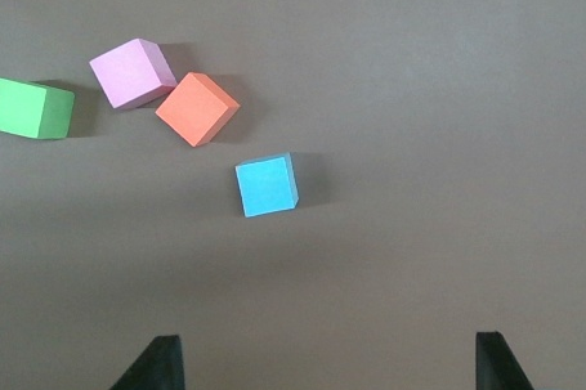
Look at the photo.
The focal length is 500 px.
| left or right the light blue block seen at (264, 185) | left |
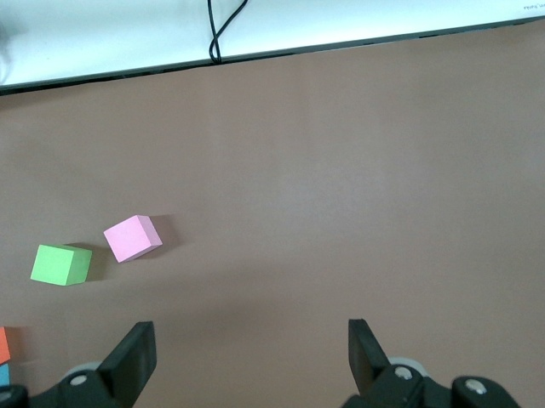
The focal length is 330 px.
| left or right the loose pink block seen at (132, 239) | left |
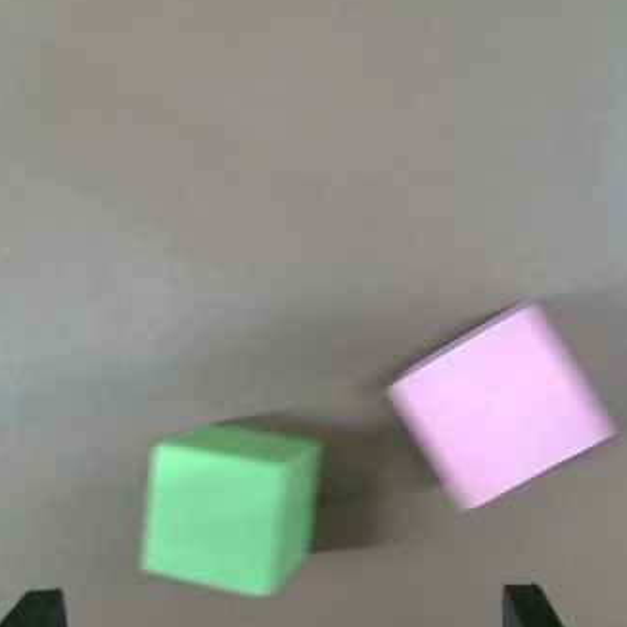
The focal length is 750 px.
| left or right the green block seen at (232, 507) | left |
